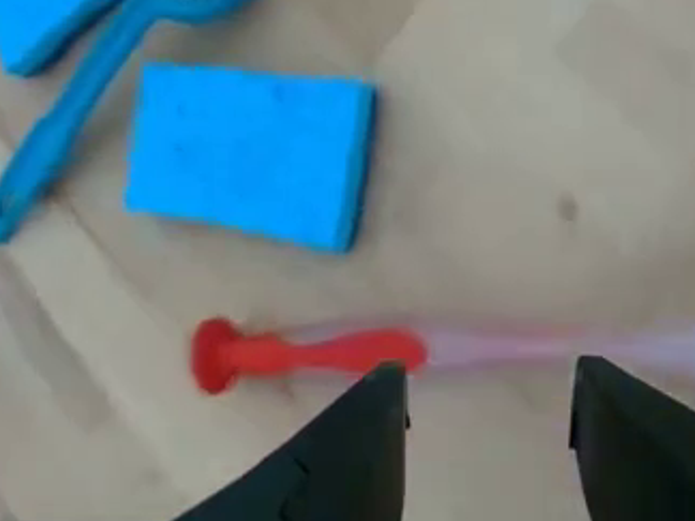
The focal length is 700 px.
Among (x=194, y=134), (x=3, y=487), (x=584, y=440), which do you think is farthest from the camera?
(x=3, y=487)

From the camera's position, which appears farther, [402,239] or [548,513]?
[402,239]

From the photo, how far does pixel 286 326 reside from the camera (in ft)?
0.944

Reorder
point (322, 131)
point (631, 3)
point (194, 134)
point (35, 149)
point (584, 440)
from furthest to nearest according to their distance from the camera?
point (35, 149) → point (194, 134) → point (322, 131) → point (631, 3) → point (584, 440)

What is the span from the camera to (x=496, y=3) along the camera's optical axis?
241 mm

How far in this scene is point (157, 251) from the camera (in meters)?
0.321

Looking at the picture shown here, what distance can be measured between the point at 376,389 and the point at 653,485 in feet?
0.120

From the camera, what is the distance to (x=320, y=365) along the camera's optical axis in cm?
25.9

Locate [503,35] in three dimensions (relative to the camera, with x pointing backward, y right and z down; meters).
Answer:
(-0.240, 0.055, -0.080)

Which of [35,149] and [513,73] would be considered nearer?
[513,73]

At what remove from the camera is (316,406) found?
281 millimetres

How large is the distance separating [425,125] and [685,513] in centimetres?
20.4

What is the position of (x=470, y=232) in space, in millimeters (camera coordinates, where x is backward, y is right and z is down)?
(-247, 45, -10)

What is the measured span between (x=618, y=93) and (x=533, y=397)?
107 mm

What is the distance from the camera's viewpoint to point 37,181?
1.099ft

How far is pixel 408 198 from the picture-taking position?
0.259 meters

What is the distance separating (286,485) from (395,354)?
0.589ft

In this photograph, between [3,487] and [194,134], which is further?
[3,487]

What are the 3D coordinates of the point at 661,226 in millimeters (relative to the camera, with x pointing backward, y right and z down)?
(-214, 102, -11)

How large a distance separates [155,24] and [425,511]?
23.9 cm

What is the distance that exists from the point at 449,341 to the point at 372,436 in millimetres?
178

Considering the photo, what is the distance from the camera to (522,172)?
0.237m

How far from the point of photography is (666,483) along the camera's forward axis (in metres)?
0.069
